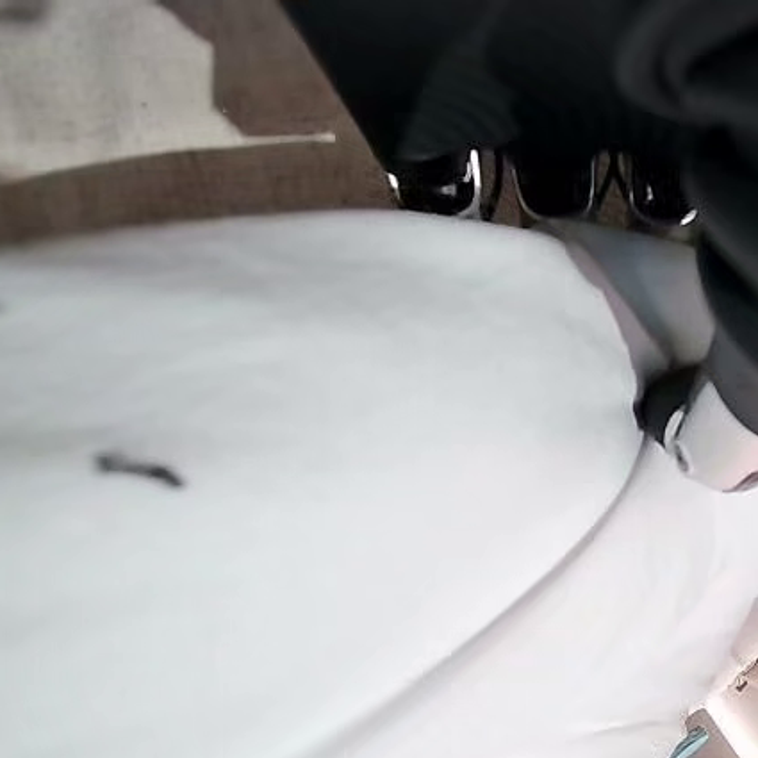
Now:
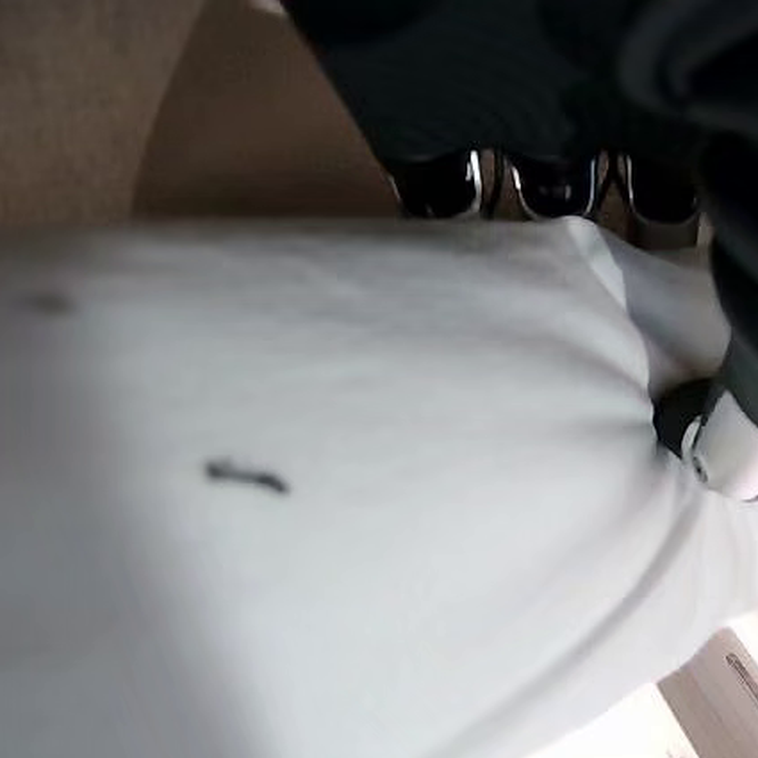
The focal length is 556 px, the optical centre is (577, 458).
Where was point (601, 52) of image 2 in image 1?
on the gripper
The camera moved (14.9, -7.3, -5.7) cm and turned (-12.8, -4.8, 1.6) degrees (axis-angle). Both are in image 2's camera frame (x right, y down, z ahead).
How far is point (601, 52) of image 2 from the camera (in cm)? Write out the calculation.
Match in image 1: it moves with the camera, so can't triangulate
Depth by eye ≈ 8.5 cm
